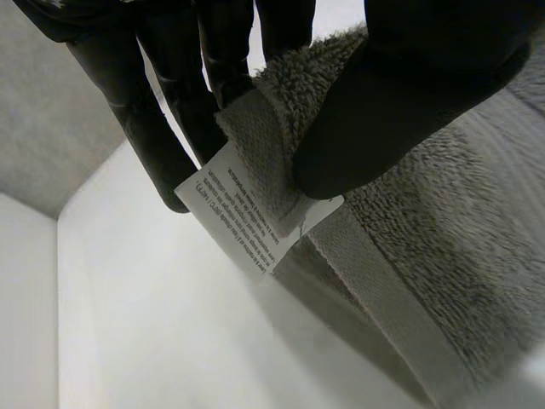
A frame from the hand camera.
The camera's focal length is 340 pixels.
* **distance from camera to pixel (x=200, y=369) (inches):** 9.9
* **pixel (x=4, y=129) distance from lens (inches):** 21.6
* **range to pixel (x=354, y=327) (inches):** 8.1
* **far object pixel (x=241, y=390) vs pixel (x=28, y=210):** pixel (x=28, y=210)
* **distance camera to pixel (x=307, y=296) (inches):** 9.2
